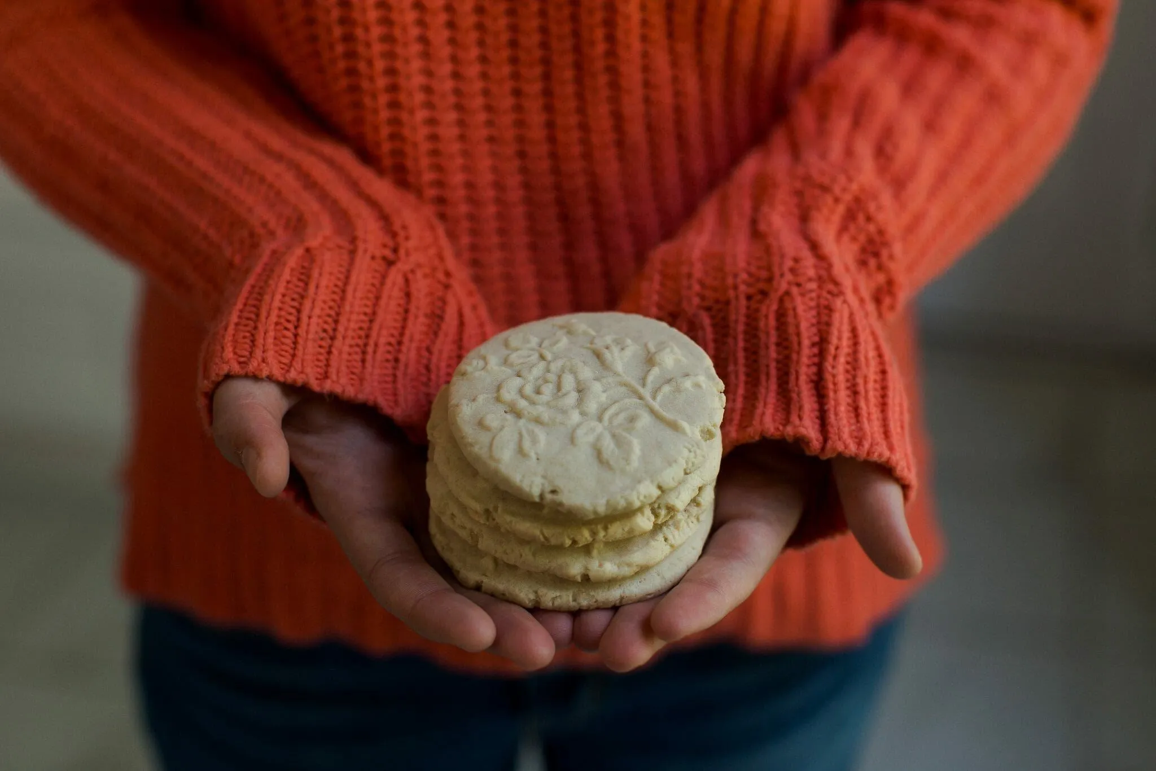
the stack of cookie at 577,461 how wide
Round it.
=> 8 centimetres, roughly.
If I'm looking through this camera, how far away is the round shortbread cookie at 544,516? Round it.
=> It's about 41 centimetres away.
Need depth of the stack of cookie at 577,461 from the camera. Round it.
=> 40 centimetres or so.
